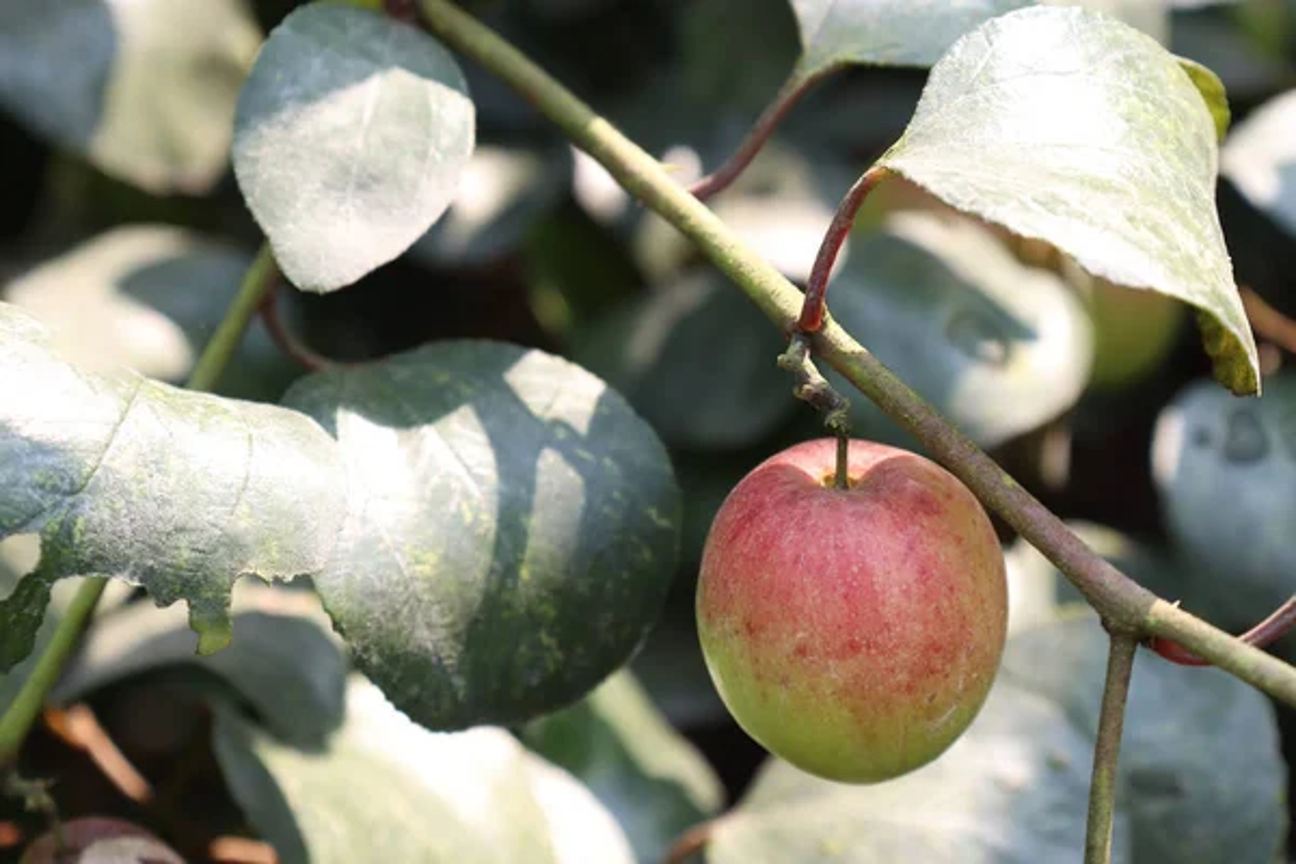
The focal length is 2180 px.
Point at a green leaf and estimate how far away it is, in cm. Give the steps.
Pixel: (493, 528)
Edges: (433, 346), (549, 709)
Apparent span = √((549 - 433)² + (709 - 346)²) = 381 px
Real span ≈ 4.9 cm
Distance = focal length · real span / apparent span = 2180 · 4.9 / 381 = 28.0 cm
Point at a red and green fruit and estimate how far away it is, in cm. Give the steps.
Pixel: (854, 608)
Edges: (828, 439), (875, 780)
Apparent span = √((875 - 828)² + (780 - 439)²) = 344 px
Real span ≈ 3.9 cm
Distance = focal length · real span / apparent span = 2180 · 3.9 / 344 = 24.7 cm
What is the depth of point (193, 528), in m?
0.240
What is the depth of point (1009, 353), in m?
0.391
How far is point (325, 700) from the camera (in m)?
0.350
